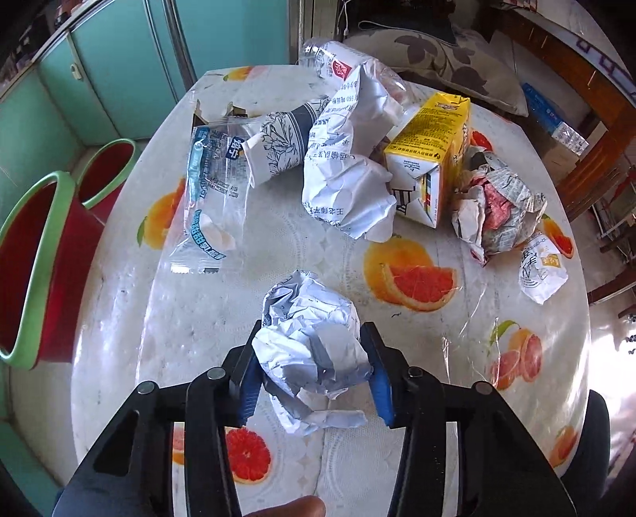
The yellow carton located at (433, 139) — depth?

The yellow carton located at (433, 139) sits about 12.5 centimeters away.

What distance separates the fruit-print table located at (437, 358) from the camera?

The fruit-print table located at (437, 358) sits about 13.5 centimeters away.

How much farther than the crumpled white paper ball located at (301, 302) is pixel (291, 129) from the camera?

Around 3.9 centimeters, I think.

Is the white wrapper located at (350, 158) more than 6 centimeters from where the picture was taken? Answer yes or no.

yes

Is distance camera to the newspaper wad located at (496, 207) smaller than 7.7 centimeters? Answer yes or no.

no

